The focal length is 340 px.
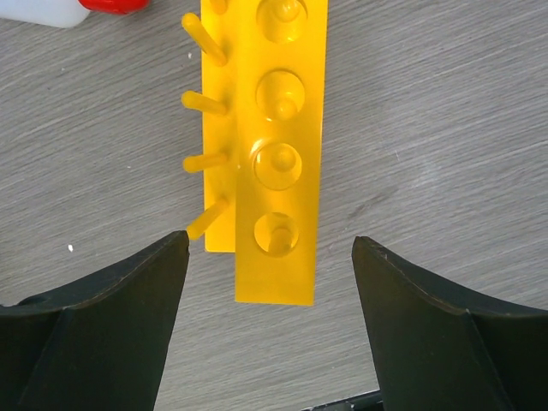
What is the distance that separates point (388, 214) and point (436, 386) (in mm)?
176

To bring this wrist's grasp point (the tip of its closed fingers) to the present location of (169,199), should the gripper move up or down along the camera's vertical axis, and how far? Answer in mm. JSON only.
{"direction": "up", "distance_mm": 22}

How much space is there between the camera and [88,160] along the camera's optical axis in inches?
9.74

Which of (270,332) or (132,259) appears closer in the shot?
(132,259)

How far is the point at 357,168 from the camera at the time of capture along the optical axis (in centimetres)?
23.8

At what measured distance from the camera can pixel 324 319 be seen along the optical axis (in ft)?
0.852

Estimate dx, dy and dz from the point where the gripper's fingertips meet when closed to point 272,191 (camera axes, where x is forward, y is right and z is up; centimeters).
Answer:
(0.6, 0.2, 2.4)

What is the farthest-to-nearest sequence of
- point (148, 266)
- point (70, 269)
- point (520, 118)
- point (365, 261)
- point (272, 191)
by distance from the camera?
point (70, 269) → point (520, 118) → point (272, 191) → point (365, 261) → point (148, 266)

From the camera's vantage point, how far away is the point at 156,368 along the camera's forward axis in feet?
0.374

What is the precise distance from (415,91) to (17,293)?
1.123 feet

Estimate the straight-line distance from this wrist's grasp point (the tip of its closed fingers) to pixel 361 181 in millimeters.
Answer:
116

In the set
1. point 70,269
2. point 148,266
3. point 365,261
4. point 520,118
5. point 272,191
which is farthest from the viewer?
point 70,269

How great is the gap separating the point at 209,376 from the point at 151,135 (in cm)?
19.7

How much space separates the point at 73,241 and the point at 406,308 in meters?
0.256

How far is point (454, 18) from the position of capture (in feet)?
0.714

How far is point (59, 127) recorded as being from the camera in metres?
0.244

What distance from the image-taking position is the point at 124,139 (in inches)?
9.58

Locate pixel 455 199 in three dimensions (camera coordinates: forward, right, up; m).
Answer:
(0.238, 0.129, 0.004)

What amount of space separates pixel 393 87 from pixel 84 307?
0.223 m

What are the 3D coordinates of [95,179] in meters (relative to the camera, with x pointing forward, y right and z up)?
(0.250, -0.135, 0.019)

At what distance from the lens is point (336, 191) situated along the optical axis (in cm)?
24.2

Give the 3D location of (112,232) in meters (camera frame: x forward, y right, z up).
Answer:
(0.256, -0.125, -0.021)

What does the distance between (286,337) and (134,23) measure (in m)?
0.256

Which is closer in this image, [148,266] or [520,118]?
[148,266]

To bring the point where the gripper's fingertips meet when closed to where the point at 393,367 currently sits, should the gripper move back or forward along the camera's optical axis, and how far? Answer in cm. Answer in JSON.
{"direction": "back", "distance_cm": 4.8}

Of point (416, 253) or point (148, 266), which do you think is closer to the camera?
point (148, 266)

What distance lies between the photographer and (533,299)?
24.8 cm
